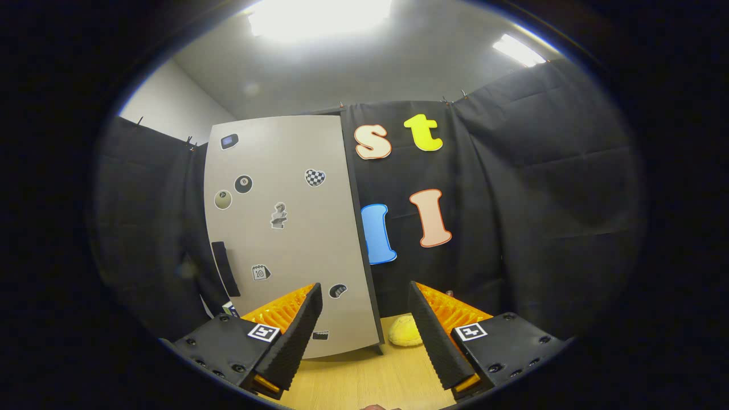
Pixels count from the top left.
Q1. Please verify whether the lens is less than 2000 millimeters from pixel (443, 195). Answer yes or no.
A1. yes

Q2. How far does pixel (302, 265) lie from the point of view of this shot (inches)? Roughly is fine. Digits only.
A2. 15

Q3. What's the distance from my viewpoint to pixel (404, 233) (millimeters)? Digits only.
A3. 835

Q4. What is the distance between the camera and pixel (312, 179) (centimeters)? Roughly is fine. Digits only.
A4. 41

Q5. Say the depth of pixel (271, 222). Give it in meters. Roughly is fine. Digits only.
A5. 0.36

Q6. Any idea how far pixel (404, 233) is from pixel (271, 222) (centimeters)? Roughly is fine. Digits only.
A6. 60

